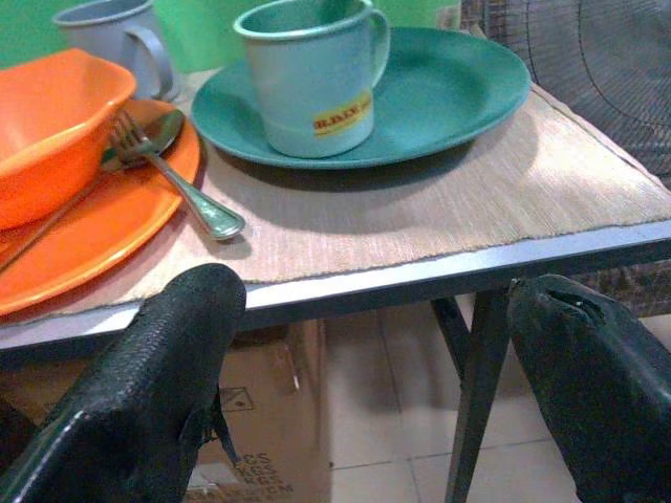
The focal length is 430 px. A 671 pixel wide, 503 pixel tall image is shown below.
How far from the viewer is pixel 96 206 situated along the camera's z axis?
0.833 ft

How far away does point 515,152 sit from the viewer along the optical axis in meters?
0.256

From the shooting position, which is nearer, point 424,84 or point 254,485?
point 424,84

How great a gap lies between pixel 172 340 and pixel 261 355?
1.209 ft

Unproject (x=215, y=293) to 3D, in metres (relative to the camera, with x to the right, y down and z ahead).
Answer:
(-0.025, 0.007, 0.085)

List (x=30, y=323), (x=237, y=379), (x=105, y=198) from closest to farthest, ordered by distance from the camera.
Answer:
(x=30, y=323) < (x=105, y=198) < (x=237, y=379)

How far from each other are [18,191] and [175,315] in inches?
7.39

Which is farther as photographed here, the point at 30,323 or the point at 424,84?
the point at 424,84

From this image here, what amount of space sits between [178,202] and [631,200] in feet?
0.789

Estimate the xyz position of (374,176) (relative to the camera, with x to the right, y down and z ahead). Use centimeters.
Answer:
(2.2, -4.8, 25.4)

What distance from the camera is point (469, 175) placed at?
9.65 inches

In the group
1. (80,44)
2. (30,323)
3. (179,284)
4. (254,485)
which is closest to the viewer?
(179,284)

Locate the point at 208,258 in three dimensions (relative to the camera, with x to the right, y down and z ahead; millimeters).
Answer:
(-68, 0, 220)

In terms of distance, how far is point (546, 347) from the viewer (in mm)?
82

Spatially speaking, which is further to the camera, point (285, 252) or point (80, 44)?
point (80, 44)

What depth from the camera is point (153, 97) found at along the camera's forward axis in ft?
1.129

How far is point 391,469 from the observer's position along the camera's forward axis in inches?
29.44

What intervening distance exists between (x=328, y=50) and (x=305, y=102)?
0.099 feet

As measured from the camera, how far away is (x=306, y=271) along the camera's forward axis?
0.678 feet

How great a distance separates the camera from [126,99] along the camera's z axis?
225 millimetres

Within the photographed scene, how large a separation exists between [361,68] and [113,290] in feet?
0.587

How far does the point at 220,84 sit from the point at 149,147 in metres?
0.073

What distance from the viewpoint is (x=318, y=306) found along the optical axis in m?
0.200
